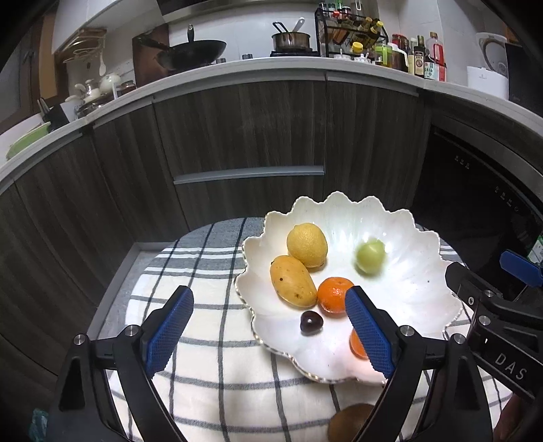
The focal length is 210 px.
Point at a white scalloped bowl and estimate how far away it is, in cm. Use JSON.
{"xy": [410, 287], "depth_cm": 24.2}
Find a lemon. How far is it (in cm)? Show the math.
Location: (306, 241)
Endpoints: (291, 231), (325, 257)
Size in the image = √((325 − 291)² + (257 − 231)²) = 43 px
Physical size ≈ 6.0 cm
Depth = focal length × physical size / size in the image = 210 × 6.0 / 43 = 29.3 cm
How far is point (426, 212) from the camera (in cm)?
63.5
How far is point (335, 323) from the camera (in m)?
0.23
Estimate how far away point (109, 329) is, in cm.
66.8
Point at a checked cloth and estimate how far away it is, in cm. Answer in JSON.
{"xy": [221, 386], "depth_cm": 18.0}
